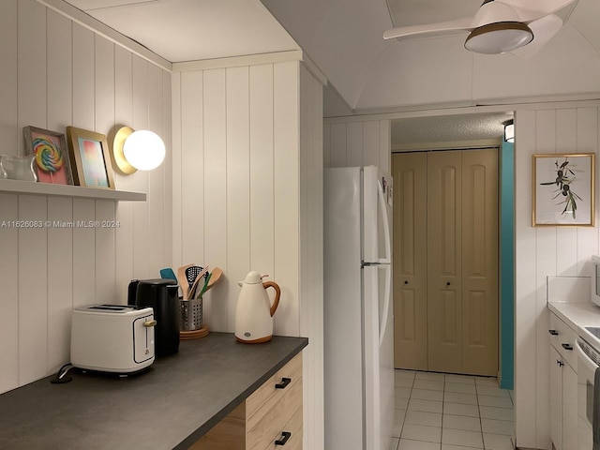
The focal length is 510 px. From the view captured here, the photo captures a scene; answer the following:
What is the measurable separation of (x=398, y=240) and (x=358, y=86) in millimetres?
2099

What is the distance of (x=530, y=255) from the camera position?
325 cm

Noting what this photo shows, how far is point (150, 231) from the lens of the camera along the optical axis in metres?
2.14

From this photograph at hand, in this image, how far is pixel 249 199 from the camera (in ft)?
7.20

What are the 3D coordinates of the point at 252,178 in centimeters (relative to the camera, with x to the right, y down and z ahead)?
(-20, -20, 219)

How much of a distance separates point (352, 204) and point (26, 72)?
1658 mm

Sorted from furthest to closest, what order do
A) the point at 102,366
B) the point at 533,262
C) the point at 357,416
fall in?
the point at 533,262 > the point at 357,416 > the point at 102,366

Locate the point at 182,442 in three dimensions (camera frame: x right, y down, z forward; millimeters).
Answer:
(-266, 493, 1154)

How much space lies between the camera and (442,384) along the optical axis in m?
4.63

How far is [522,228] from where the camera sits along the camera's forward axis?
3254 millimetres

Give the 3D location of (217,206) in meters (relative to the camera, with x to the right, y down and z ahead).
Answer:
(-0.36, -0.08, 2.24)

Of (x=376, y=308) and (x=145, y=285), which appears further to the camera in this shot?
(x=376, y=308)

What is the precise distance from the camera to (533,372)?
3260 millimetres

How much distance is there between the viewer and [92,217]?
5.90 ft

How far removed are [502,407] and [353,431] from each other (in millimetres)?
1900

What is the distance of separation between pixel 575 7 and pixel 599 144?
89 centimetres

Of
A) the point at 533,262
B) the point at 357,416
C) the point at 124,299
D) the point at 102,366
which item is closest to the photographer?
the point at 102,366

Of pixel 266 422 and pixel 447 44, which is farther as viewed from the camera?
pixel 447 44

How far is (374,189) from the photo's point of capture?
107 inches

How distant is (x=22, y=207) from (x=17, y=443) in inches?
26.9

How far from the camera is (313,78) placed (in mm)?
2381

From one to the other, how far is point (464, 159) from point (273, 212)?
10.6 feet

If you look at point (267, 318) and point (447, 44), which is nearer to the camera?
point (267, 318)
